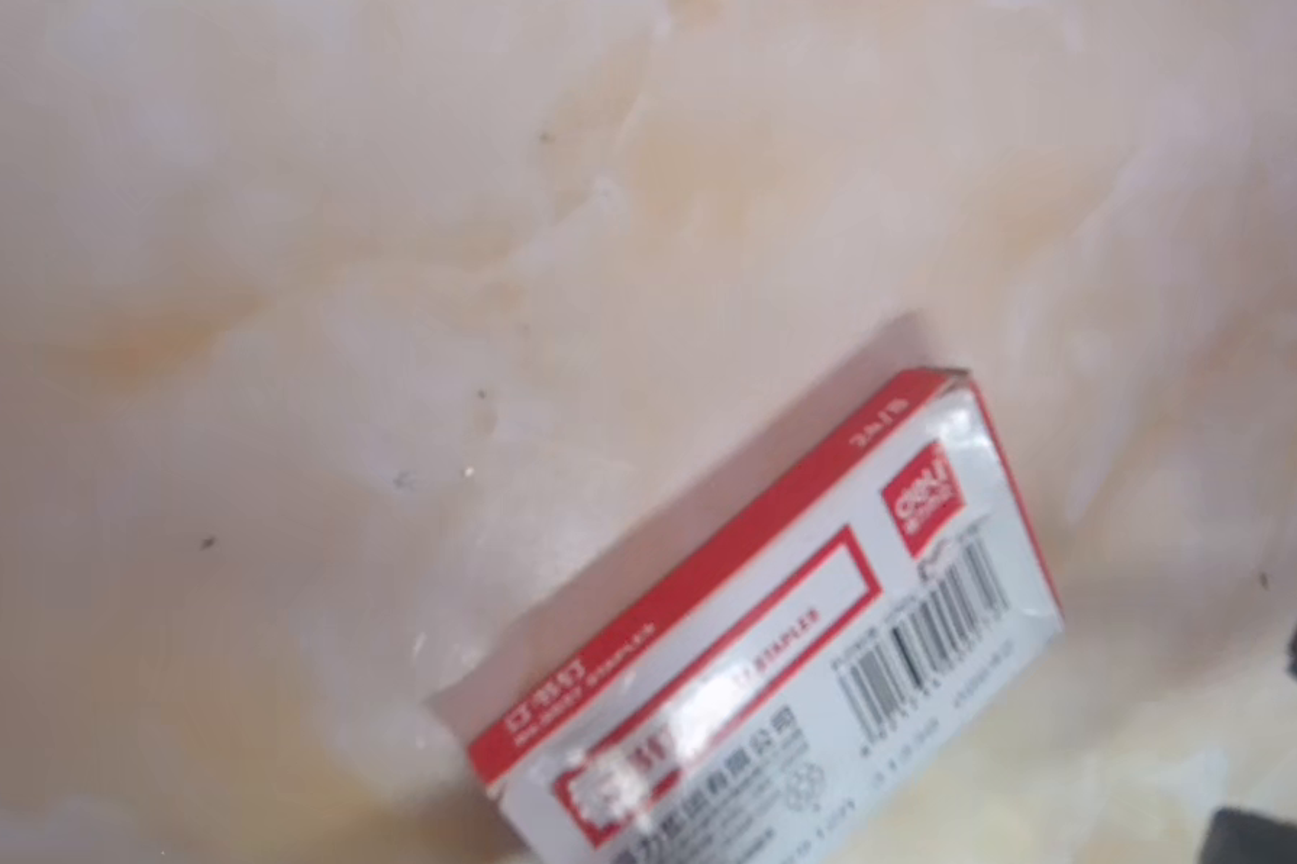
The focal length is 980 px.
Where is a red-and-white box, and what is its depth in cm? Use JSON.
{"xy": [681, 767], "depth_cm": 10.9}
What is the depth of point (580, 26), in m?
0.098
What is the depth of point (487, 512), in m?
0.105
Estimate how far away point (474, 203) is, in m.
0.097
